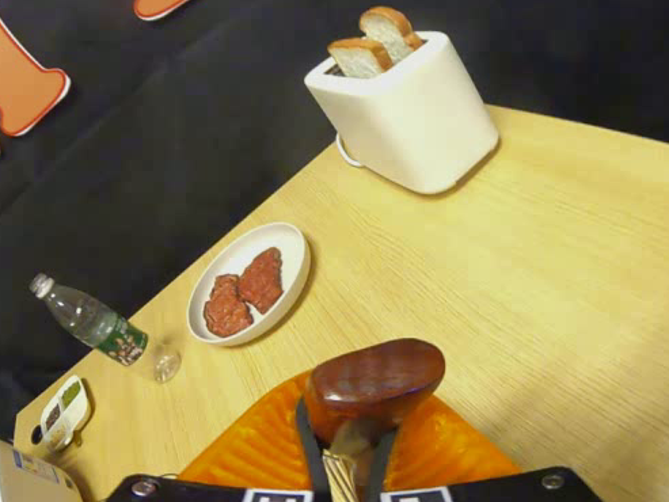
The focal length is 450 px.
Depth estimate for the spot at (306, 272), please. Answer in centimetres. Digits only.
51.2
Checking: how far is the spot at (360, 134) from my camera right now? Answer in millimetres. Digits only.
491
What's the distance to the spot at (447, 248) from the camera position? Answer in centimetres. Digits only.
42.8
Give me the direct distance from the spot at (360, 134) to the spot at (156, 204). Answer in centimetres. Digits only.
45.7
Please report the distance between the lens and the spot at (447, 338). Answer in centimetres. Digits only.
35.6
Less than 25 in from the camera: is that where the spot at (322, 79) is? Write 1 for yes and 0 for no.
1
